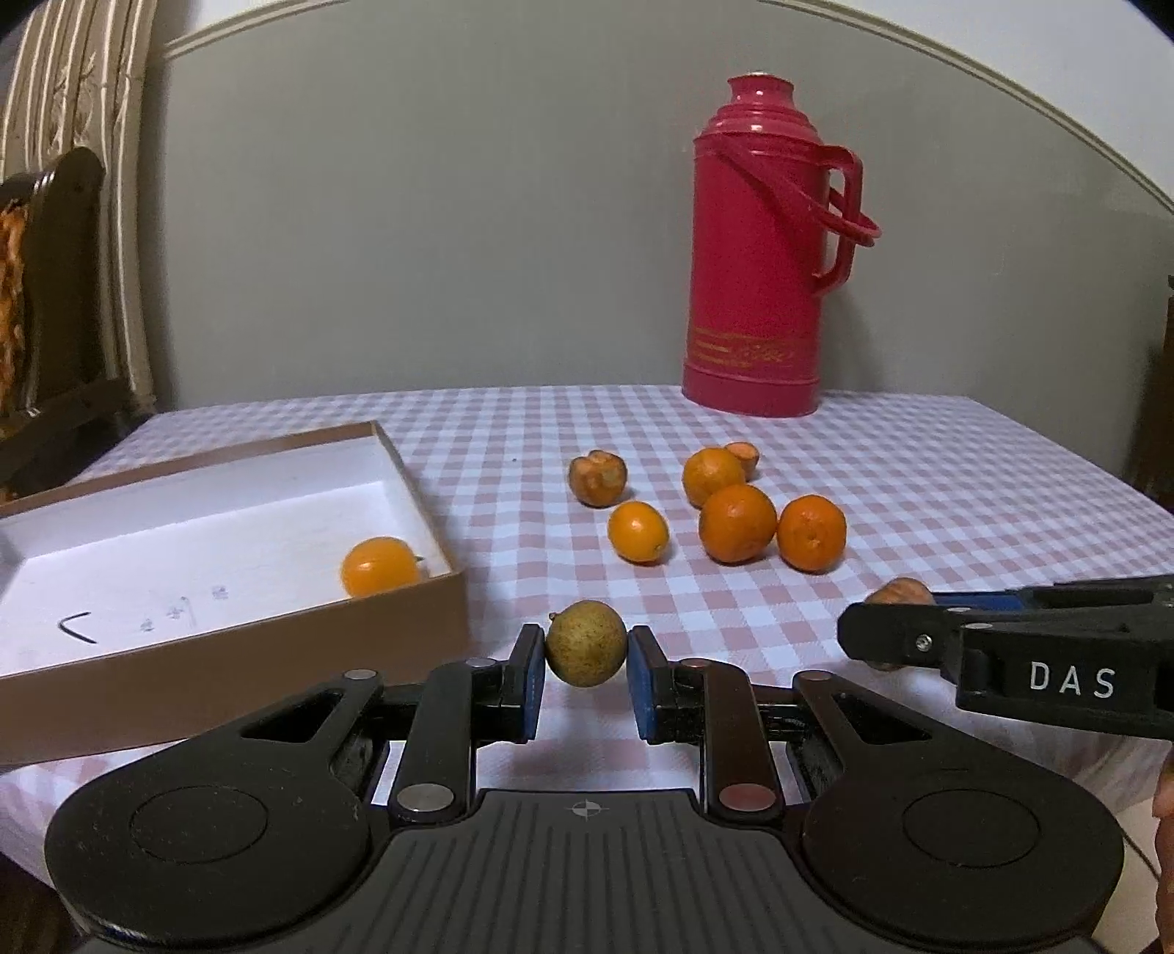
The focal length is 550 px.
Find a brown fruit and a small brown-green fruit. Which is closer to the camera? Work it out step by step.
Brown fruit: at (596, 478), depth ≈ 32.9 cm
Small brown-green fruit: at (588, 637), depth ≈ 14.1 cm
Comparison: 14.1 < 32.9
Answer: small brown-green fruit
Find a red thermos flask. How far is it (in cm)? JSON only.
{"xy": [764, 200], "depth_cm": 43.3}
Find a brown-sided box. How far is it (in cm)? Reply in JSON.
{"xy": [173, 597], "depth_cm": 22.9}
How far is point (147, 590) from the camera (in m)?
0.230
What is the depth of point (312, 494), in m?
0.340
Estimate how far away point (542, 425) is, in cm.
48.9
